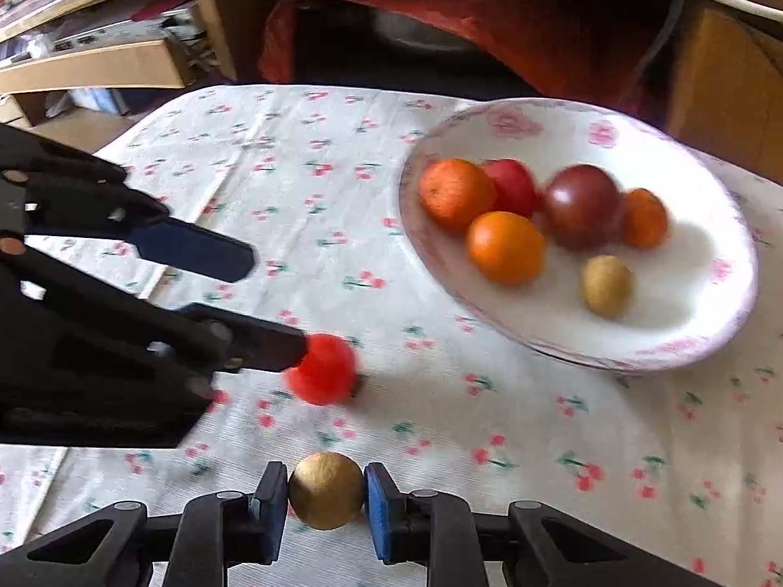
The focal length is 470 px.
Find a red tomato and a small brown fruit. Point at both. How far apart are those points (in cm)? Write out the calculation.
Red tomato: at (324, 367), depth: about 18.3 cm
Small brown fruit: at (326, 489), depth: about 13.2 cm
Gap across the image: about 3.4 cm
Depth gap = 18.3 - 13.2 = 5.1 cm
Distance = sqrt(gap across the image^2 + depth gap^2) = sqrt(3.4^2 + 5.1^2) = 6.1 cm
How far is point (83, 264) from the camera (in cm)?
26.8
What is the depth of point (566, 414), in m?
0.173
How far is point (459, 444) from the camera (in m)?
0.177
